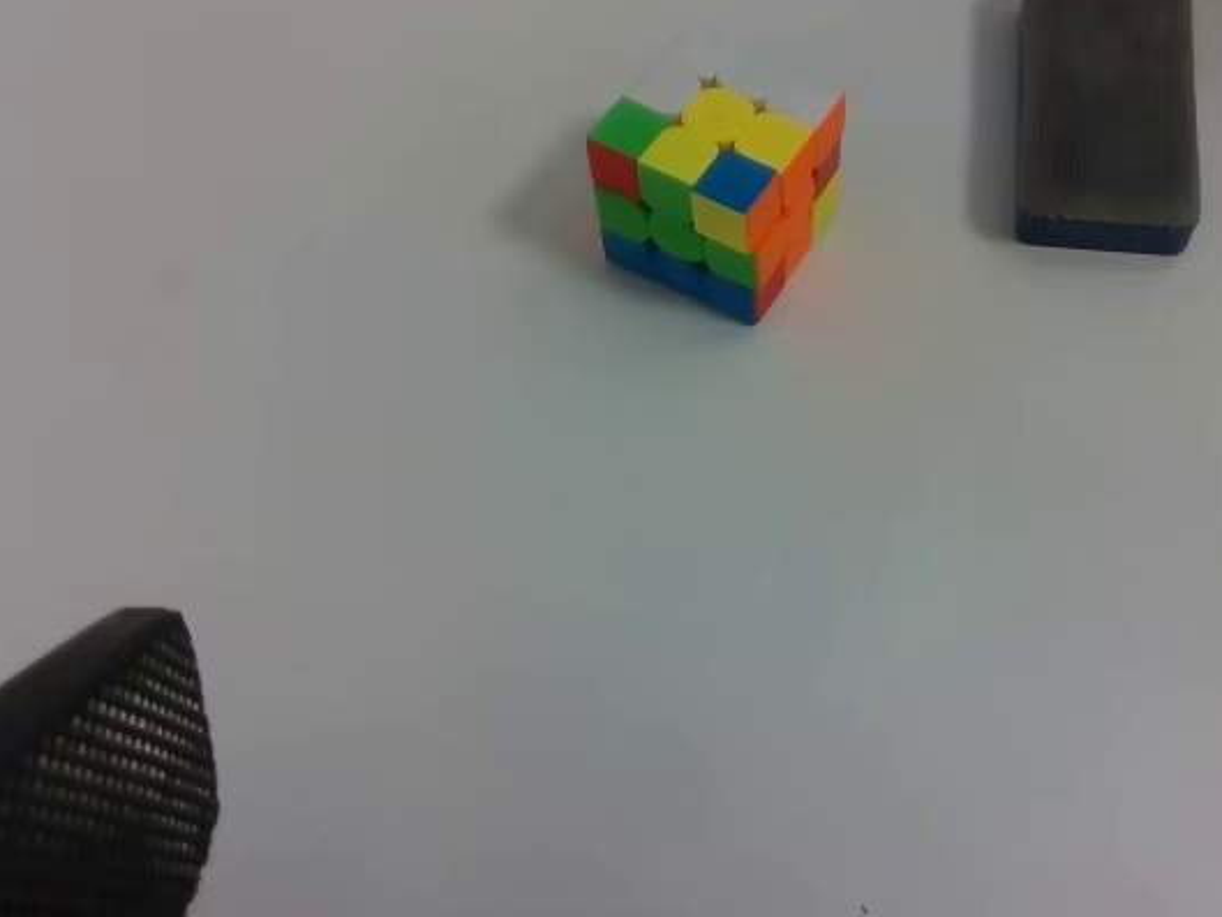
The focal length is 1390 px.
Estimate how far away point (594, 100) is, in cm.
36.3
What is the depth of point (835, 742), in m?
0.277
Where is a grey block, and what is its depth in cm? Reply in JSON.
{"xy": [1105, 95], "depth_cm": 34.6}
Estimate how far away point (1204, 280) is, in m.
0.330
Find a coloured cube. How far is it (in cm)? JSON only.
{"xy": [717, 202], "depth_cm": 29.5}
